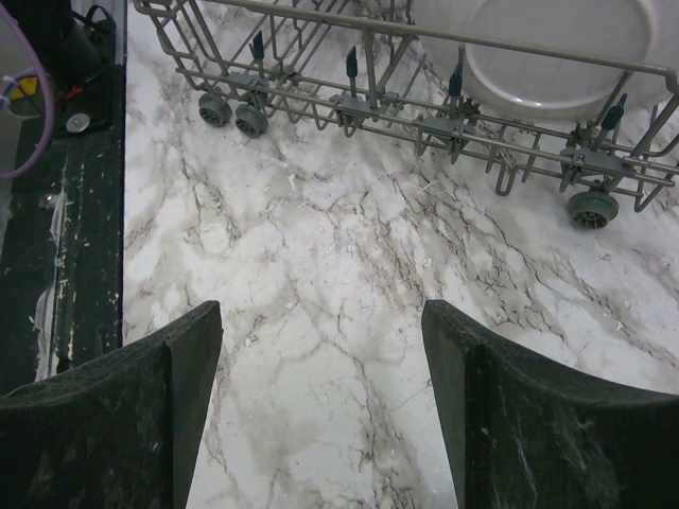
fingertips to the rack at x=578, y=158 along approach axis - 0.152 meters
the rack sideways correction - 0.174 meters to the right
